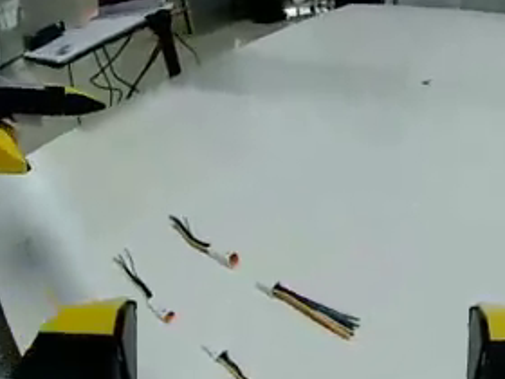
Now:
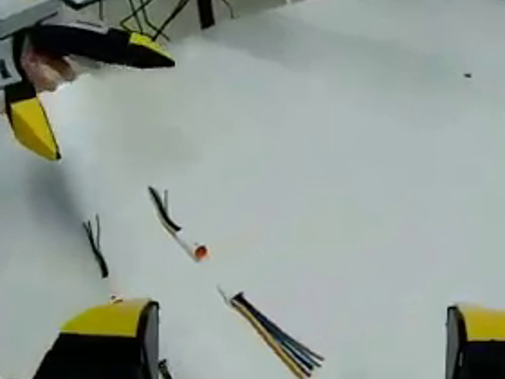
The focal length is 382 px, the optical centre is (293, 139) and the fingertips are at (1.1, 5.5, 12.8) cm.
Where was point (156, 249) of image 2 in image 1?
[189, 266]
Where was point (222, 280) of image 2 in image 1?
[260, 279]
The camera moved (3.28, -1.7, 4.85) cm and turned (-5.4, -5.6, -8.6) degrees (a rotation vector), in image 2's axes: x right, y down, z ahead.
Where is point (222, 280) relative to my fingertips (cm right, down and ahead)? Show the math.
Same point in image 1: (260, 279)
Lens distortion: small
Without the rotation = (260, 279) rotated by (5.4, 5.6, 8.6) degrees = (281, 235)
Parallax in x = 281 - 222 = 59 px
Pixels from centre = 281 - 293 = -12 px
Depth = (focal length * move right - pixels from centre * move ahead) / parallax = (382 * 3.28 - (-12) * 4.85) / 59 = (1252.96 - (-58.2)) / 59 = 1311.16 / 59 = 22.2 cm
Right of the camera ≈ -4.4 cm
Down from the camera ≈ 8.7 cm
Offset = (right, down, depth) - fingertips = (-4.4, 8.7, 22.2) - (1.1, 5.5, 12.8) = (-5.5, 3.2, 9.4) cm
Between the fingers? no
